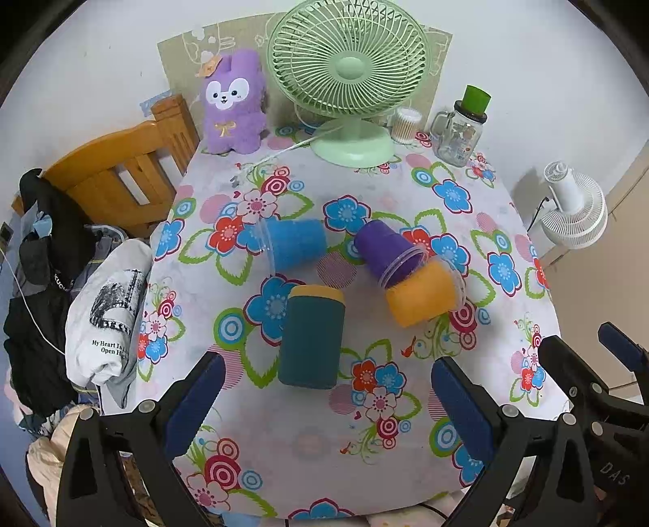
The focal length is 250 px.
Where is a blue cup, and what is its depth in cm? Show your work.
Location: (291, 244)
Endpoints: (285, 220), (301, 264)
Apparent size = sqrt((301 - 285)^2 + (264 - 220)^2) = 47 px
True size: about 6.0 cm
Depth = focal length * true size / apparent size = 250 * 6.0 / 47 = 31.9 cm
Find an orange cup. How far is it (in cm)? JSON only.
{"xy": [433, 290], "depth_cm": 27.1}
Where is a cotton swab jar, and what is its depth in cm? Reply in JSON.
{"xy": [406, 119], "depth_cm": 42.3}
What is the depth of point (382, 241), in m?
0.299
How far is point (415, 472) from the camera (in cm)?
23.3
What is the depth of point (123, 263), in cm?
47.4
